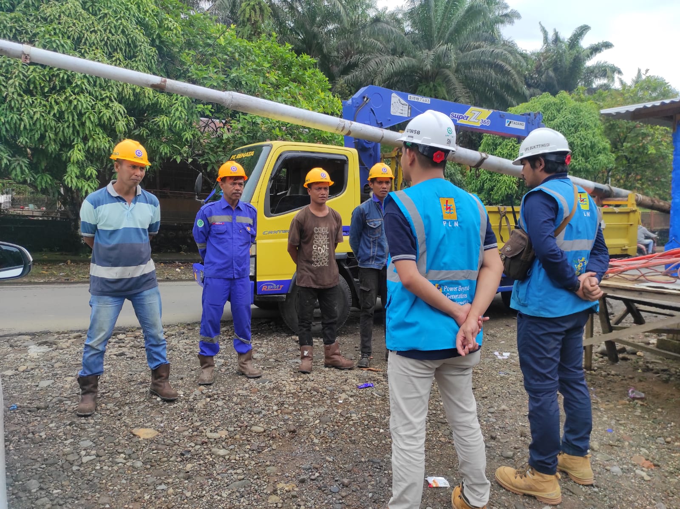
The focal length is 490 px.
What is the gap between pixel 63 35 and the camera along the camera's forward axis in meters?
9.77

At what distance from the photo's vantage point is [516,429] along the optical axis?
356cm

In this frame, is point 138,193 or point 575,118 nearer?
point 138,193

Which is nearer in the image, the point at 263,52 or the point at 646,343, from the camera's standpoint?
the point at 646,343

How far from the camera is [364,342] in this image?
4.90 meters

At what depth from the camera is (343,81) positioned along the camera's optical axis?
20734 mm

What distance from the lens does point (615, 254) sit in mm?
7918

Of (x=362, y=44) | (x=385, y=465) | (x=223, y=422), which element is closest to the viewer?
(x=385, y=465)

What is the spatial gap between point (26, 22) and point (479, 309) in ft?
36.8

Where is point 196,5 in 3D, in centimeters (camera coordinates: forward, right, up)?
(1923, -563, 974)

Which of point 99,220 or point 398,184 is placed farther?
point 398,184

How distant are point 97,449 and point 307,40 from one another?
20.6m

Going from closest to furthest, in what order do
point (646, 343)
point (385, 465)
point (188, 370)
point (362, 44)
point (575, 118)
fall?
1. point (385, 465)
2. point (188, 370)
3. point (646, 343)
4. point (575, 118)
5. point (362, 44)

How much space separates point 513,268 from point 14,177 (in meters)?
10.7

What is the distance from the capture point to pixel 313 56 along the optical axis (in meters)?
21.3

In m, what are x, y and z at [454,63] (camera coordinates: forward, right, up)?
(20.95, 4.86, 8.13)

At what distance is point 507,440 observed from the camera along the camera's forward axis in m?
3.39

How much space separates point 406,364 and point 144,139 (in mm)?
10726

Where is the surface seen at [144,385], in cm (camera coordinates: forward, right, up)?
(417, -166, -111)

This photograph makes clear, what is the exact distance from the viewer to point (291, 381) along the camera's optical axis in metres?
4.37

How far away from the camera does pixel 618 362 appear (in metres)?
5.15

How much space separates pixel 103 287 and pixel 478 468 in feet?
9.13

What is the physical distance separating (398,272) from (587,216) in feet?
4.64
